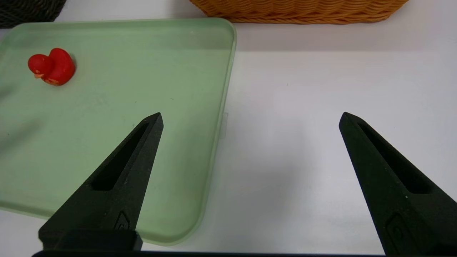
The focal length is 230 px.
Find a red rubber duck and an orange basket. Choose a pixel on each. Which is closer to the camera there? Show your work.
Red rubber duck: pixel (51, 68), depth ≈ 29.8 cm
Orange basket: pixel (302, 11), depth ≈ 25.9 cm
Depths: 25.9 < 29.8
Answer: orange basket
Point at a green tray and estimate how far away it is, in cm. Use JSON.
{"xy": [154, 63], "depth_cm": 30.3}
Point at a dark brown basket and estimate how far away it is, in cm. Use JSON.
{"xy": [19, 11], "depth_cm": 33.9}
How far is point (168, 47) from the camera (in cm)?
30.8
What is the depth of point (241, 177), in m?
0.23
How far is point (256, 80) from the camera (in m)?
0.27
